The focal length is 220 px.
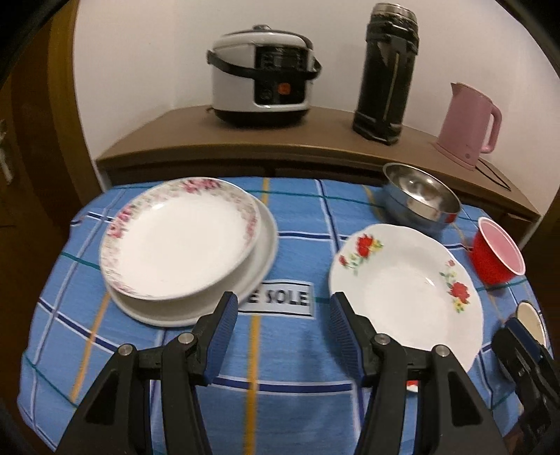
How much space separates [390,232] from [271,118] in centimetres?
28.9

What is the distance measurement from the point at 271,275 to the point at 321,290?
0.048 m

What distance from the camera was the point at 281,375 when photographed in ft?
0.449

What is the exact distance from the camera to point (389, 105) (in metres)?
0.311

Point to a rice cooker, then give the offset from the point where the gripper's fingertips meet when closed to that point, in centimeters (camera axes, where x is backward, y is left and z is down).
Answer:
[263, 77], offset (-15.3, 3.1, -30.8)

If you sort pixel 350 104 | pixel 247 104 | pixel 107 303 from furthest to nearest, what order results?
pixel 350 104 > pixel 247 104 > pixel 107 303

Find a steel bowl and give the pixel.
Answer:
(420, 200)

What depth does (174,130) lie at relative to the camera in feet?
1.225

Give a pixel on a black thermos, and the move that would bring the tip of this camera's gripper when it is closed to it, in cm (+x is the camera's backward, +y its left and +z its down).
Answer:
(385, 74), offset (-14.0, -19.1, -34.0)

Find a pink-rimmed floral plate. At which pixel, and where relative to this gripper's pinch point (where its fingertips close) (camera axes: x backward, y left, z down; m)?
(179, 238), offset (-0.089, 0.114, -0.037)

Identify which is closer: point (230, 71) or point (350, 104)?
point (230, 71)

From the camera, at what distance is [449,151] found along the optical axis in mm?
412

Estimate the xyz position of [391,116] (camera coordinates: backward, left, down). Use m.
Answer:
(-0.331, -0.216, -0.244)

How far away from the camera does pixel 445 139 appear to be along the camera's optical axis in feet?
1.344

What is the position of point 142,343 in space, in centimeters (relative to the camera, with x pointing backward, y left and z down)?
(-13.8, 11.8, 8.7)

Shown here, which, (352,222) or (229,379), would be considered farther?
(352,222)

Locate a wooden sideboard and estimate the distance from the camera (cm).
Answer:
(315, 144), 32.5 cm

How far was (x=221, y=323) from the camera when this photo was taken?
3.50 inches

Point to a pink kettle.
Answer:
(469, 123)

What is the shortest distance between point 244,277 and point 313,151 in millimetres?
232

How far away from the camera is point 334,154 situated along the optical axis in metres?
0.320

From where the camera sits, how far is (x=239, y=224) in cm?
22.8

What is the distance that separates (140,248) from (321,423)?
240mm
